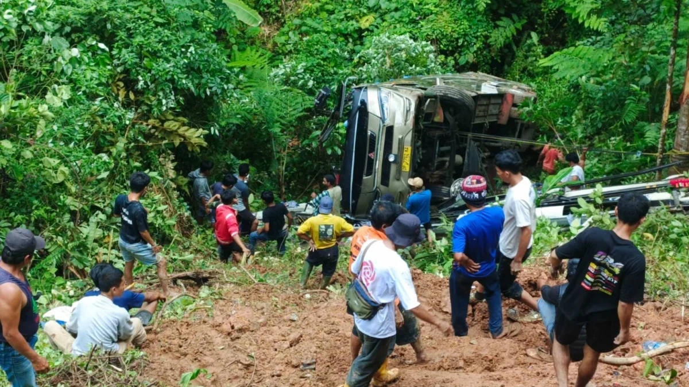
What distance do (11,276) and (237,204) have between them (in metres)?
6.29

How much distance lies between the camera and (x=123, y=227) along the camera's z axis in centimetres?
827

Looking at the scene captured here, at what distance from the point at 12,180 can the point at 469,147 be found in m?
6.85

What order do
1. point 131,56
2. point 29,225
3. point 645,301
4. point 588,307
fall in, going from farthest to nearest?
point 131,56 → point 29,225 → point 645,301 → point 588,307

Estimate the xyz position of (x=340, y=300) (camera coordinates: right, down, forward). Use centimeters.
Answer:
(-4, 121, 827)

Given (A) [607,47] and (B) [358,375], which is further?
(A) [607,47]

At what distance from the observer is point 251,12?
15.3 metres

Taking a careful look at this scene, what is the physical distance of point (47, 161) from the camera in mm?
9164

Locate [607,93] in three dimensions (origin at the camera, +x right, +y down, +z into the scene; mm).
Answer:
(4637, -1774, 12867)

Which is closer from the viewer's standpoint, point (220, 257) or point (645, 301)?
point (645, 301)

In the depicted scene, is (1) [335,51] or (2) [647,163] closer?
(2) [647,163]

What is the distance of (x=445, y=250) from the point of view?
31.1ft

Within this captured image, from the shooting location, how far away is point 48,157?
9.38 metres

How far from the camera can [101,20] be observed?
11375mm

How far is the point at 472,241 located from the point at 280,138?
802cm

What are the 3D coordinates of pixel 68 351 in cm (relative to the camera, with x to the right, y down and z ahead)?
(-239, 137, 631)

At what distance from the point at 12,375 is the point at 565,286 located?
4.13 meters

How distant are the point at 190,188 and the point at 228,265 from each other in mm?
3233

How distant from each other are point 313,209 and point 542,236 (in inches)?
153

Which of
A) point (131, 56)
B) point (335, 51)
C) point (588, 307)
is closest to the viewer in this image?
point (588, 307)

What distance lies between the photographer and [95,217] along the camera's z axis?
32.2 ft

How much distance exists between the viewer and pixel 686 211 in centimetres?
868

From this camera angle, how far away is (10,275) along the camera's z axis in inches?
195
